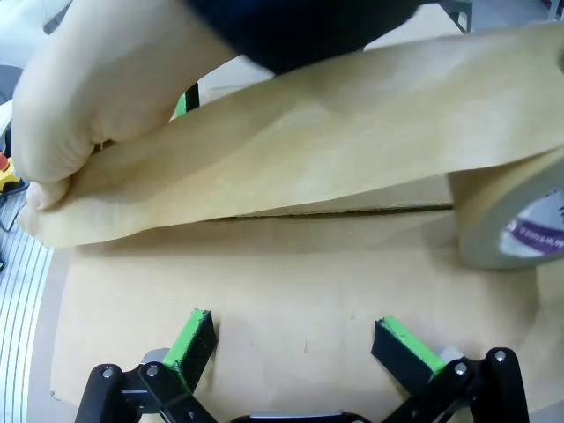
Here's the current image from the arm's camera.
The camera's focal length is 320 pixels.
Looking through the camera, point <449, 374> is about 9 centimeters away.
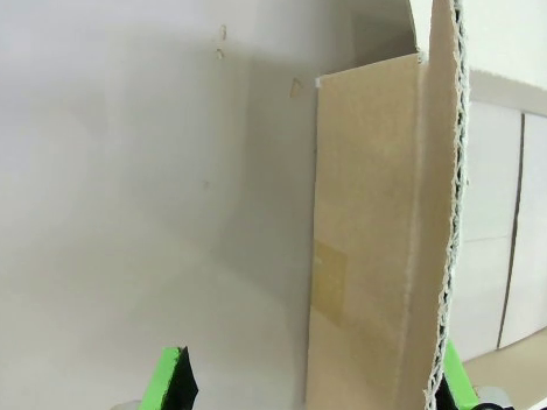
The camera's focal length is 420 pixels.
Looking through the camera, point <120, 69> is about 22 centimeters away.
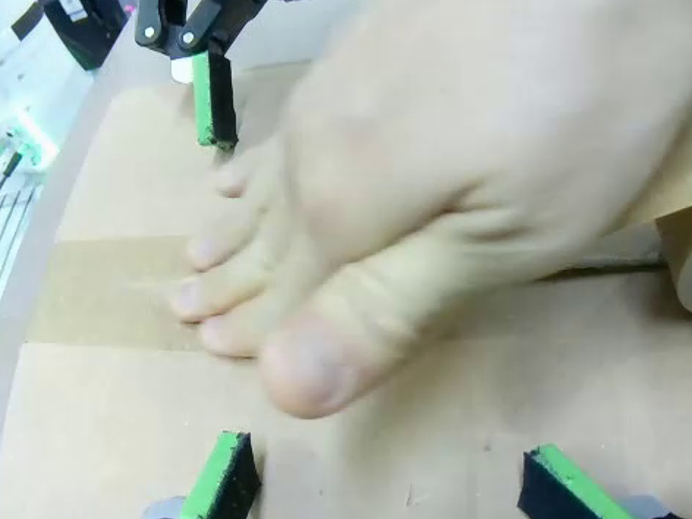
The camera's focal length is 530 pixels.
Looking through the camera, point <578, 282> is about 17 centimeters away.
